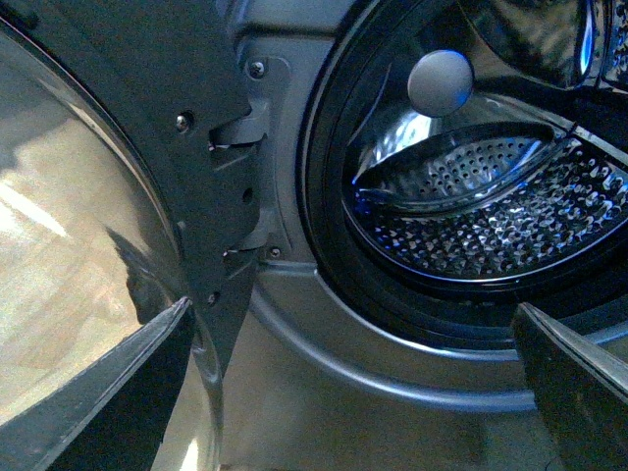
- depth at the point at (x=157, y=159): 0.191 metres
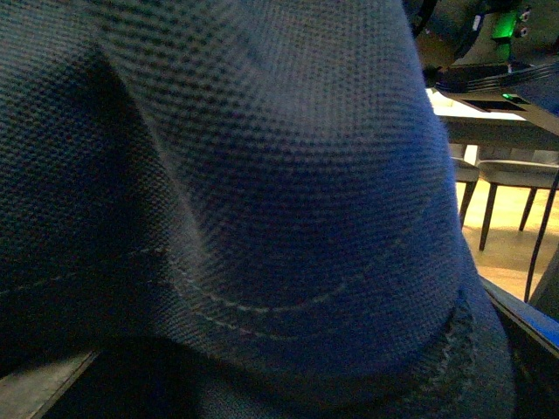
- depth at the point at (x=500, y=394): 0.067 metres
